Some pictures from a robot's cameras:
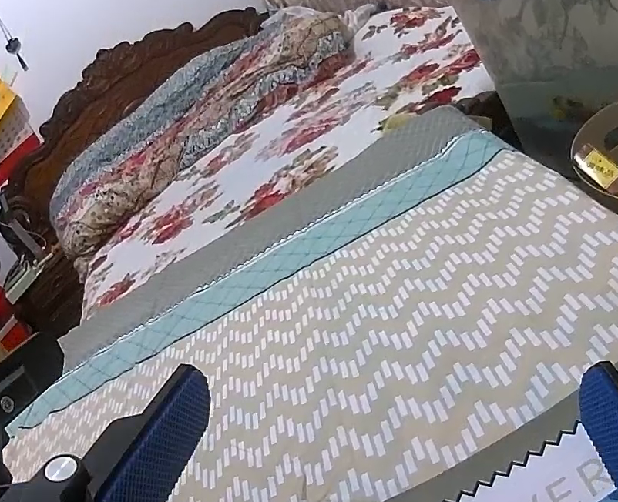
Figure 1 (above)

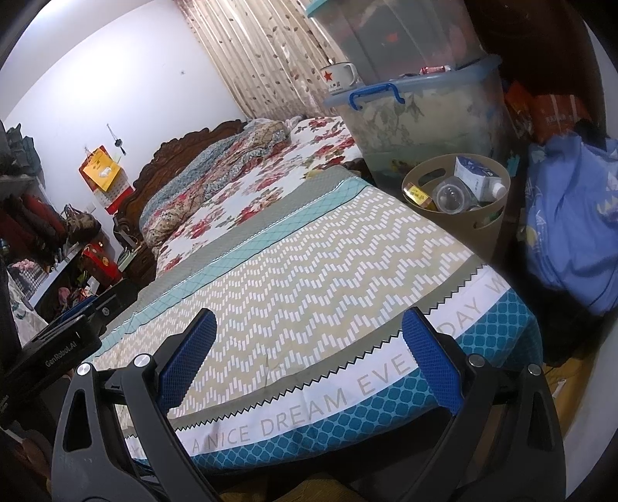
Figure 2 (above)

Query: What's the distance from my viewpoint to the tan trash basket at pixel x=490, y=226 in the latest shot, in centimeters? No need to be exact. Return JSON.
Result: {"value_cm": 31}
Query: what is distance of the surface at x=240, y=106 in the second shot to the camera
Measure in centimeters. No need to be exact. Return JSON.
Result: {"value_cm": 222}
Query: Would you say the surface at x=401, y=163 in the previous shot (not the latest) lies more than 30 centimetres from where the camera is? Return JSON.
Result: {"value": true}
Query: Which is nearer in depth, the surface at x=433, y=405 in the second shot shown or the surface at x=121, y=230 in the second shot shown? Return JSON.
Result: {"value": "surface at x=433, y=405 in the second shot shown"}
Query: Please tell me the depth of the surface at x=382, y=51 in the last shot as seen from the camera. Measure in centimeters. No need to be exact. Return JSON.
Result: {"value_cm": 42}
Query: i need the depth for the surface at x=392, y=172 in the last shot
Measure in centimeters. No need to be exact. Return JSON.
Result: {"value_cm": 66}
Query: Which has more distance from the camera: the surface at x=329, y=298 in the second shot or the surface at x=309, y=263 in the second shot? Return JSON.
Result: {"value": "surface at x=309, y=263 in the second shot"}
